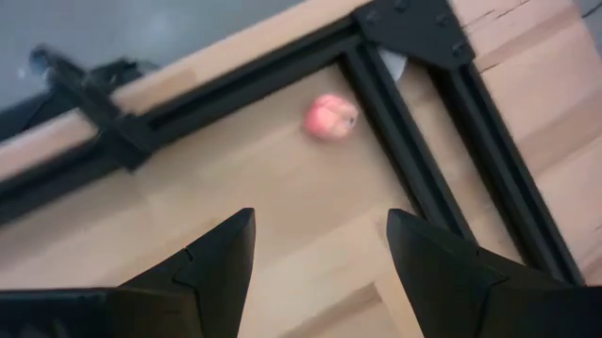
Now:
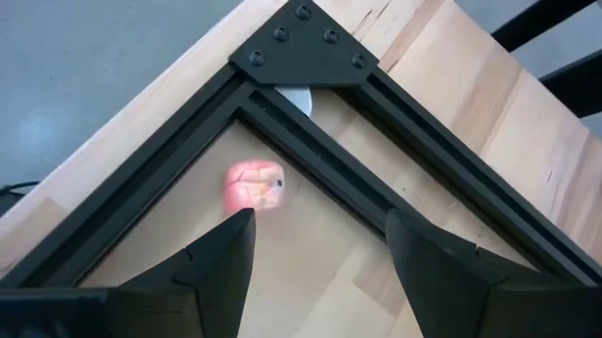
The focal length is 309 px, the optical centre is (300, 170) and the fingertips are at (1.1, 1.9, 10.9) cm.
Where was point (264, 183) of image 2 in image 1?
[340, 116]
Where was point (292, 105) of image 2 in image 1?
[385, 66]
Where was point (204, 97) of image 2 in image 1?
[321, 34]
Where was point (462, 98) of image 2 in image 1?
[545, 122]
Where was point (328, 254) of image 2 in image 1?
[364, 195]
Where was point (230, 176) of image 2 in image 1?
[318, 100]
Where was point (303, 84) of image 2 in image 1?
[403, 53]
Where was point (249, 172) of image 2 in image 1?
[333, 102]
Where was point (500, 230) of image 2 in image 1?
[519, 243]
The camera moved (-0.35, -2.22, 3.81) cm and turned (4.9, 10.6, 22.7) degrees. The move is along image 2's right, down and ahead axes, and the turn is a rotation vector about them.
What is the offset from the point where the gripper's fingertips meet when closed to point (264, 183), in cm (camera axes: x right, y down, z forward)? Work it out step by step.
Same point in image 1: (340, 116)
Lens distortion: small
With the camera's turn undone = (340, 116) rotated by (-4.9, -10.6, -22.7) degrees = (265, 142)
Disparity in y = 142 - 183 = -41 px
Pixels from centre = 142 - 170 = -28 px
Depth = (focal length · move down - pixels from centre · move ahead) / disparity = (309 · (-2.22) - (-28) · 3.81) / (-41) = (-685.98 - (-106.68)) / (-41) = -579.3 / (-41) = 14.1 cm
Right of the camera = (x - centre x) · depth / focal length = (264 - 300) · 14.1 / 309 = -1.6 cm
Down from the camera = (y - centre y) · depth / focal length = (183 - 170) · 14.1 / 309 = 0.6 cm
Offset = (right, down, depth) - fingertips = (-1.6, 0.6, 14.1) - (1.1, 1.9, 10.9) = (-2.7, -1.3, 3.2) cm
Between the fingers? no
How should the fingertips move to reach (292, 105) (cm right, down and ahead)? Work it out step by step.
Same point in image 1: (385, 66)
Lens distortion: small
With the camera's turn undone = (385, 66) rotated by (-4.9, -10.6, -22.7) degrees = (287, 83)
Disparity in y = 83 - 105 = -22 px
Pixels from centre = 83 - 170 = -87 px
Depth = (focal length · move down - pixels from centre · move ahead) / disparity = (309 · (-2.22) - (-87) · 3.81) / (-22) = (-685.98 - (-331.47)) / (-22) = -354.51 / (-22) = 16.1 cm
Right of the camera = (x - centre x) · depth / focal length = (292 - 300) · 16.1 / 309 = -0.4 cm
Down from the camera = (y - centre y) · depth / focal length = (105 - 170) · 16.1 / 309 = -3.4 cm
Offset = (right, down, depth) - fingertips = (-0.4, -3.4, 16.1) - (1.1, 1.9, 10.9) = (-1.5, -5.3, 5.2) cm
Between the fingers? no
